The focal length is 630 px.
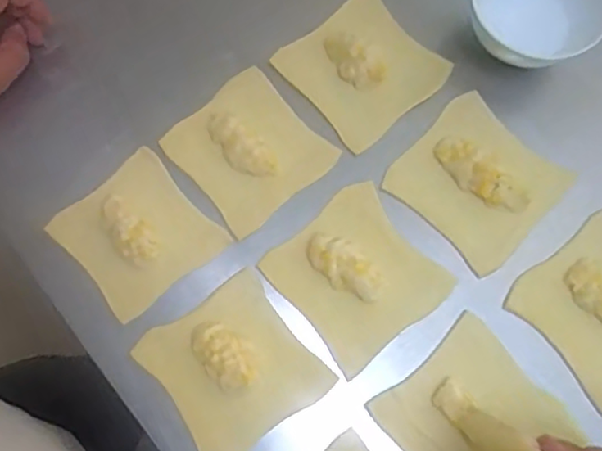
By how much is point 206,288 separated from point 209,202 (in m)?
0.065

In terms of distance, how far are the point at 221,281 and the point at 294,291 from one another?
0.054 metres

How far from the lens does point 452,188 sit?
1.605ft

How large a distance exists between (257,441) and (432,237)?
0.196 metres

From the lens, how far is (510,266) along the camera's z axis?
476 millimetres

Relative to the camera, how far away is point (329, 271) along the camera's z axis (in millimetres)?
460

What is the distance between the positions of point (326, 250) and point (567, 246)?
0.180m

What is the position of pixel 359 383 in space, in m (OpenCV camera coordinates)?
(0.041, 0.112, 0.450)

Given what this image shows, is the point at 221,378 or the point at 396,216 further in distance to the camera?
the point at 396,216

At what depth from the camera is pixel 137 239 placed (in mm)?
446

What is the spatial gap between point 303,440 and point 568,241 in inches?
9.60

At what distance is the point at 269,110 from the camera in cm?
48.7

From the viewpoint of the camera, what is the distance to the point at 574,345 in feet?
1.527

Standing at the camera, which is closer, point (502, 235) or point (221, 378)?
point (221, 378)

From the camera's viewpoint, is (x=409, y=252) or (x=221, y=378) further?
(x=409, y=252)

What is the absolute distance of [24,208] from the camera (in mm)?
517

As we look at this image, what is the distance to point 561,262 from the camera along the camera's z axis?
1.572 ft

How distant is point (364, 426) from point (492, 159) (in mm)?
218

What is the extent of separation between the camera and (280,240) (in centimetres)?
47.0

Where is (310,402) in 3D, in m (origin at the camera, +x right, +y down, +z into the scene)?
(0.006, 0.124, 0.445)

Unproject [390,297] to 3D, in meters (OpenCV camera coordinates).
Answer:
(0.064, 0.052, 0.465)
